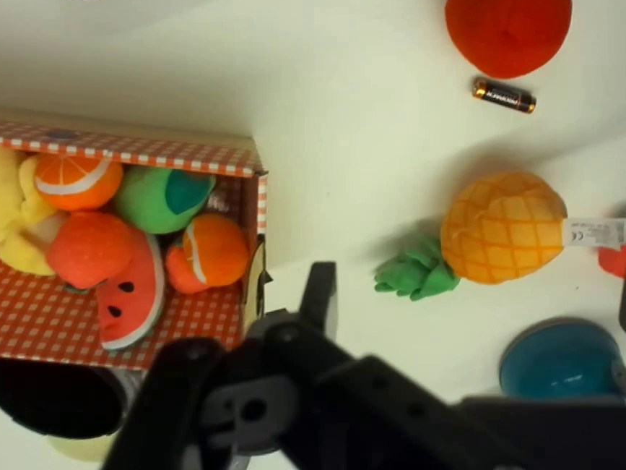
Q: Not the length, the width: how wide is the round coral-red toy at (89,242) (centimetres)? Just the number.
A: 5.2
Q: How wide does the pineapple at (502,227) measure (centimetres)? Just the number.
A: 9.2
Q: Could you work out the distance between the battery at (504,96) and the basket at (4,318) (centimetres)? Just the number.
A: 43.2
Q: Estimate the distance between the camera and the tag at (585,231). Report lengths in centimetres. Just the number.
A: 39.7
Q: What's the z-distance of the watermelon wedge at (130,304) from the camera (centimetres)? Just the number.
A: 40.8
